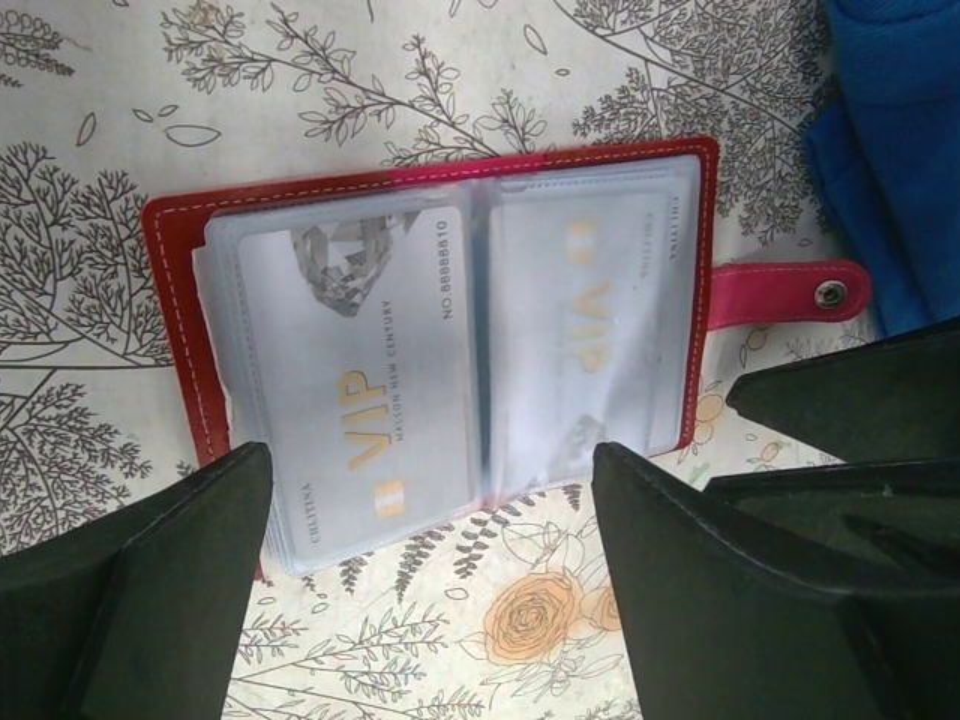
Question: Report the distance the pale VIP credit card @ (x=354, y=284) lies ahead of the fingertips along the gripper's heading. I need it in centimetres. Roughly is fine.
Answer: 3 cm.

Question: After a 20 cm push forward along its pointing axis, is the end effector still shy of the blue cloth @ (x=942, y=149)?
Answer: No.

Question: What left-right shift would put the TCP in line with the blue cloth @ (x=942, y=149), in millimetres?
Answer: Right: 149 mm.

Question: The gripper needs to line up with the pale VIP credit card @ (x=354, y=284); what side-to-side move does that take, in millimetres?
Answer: Left: 19 mm.

